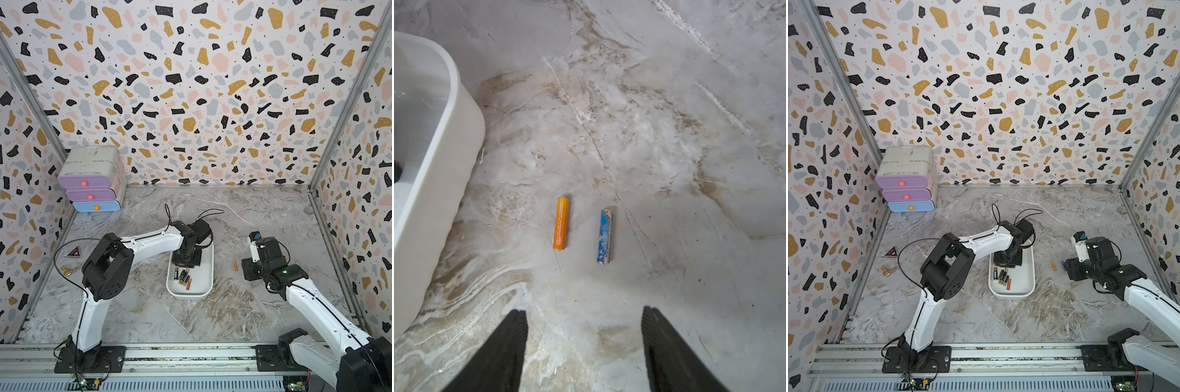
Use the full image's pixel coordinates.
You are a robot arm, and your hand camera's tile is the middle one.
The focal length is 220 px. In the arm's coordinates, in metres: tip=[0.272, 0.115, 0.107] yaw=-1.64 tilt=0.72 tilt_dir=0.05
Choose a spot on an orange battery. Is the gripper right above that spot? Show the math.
Orange battery: at (561, 224)
Where the gripper would land: (598, 288)
Error right in the picture ≈ -0.032 m
Error up in the picture ≈ 0.050 m
Picture right, in the arm's axes = (cos(yaw), sin(yaw)) = (cos(-1.64), sin(-1.64)) = (-0.069, -0.998)
Picture up, in the arm's axes = (-sin(yaw), cos(yaw)) = (0.998, -0.069)
Move = error right * picture right + error up * picture up = -0.032 * (-0.069, -0.998) + 0.050 * (0.998, -0.069) = (0.052, 0.028) m
New position = tip + move = (0.272, 0.115) + (0.052, 0.028) = (0.324, 0.143) m
Length of the move = sqrt(0.052^2 + 0.028^2) = 0.059 m
Lined up (within 0.02 m)? 0.059 >= 0.02, so no
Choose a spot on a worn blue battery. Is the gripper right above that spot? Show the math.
Worn blue battery: at (604, 236)
Where the gripper would land: (598, 288)
Error right in the picture ≈ 0.006 m
Error up in the picture ≈ 0.041 m
Picture right, in the arm's axes = (cos(yaw), sin(yaw)) = (cos(-1.64), sin(-1.64)) = (-0.069, -0.998)
Picture up, in the arm's axes = (-sin(yaw), cos(yaw)) = (0.998, -0.069)
Move = error right * picture right + error up * picture up = 0.006 * (-0.069, -0.998) + 0.041 * (0.998, -0.069) = (0.041, -0.009) m
New position = tip + move = (0.272, 0.115) + (0.041, -0.009) = (0.313, 0.106) m
Length of the move = sqrt(0.041^2 + (-0.009)^2) = 0.042 m
Lined up (within 0.02 m)? 0.042 >= 0.02, so no
